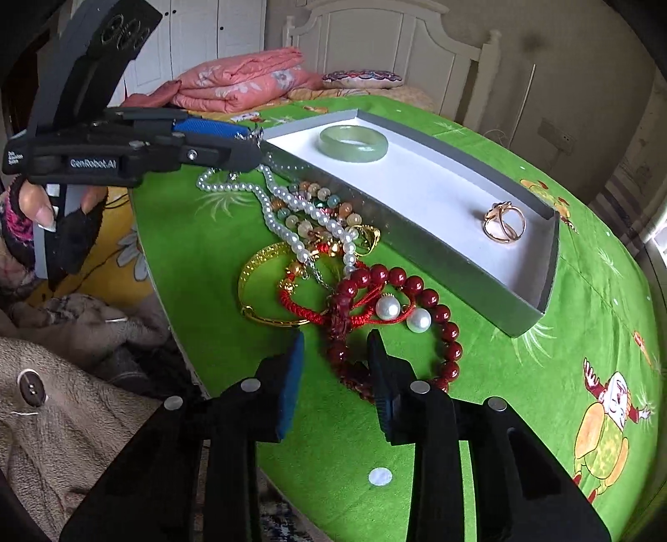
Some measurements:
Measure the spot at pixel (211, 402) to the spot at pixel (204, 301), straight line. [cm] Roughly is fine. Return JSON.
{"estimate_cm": 8}
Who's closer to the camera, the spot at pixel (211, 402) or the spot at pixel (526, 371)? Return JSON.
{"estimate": "spot at pixel (211, 402)"}
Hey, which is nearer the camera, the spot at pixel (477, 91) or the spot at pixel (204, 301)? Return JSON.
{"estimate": "spot at pixel (204, 301)"}
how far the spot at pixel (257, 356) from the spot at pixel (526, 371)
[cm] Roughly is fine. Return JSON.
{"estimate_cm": 16}
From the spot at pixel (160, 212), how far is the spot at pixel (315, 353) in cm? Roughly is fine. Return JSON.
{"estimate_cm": 19}
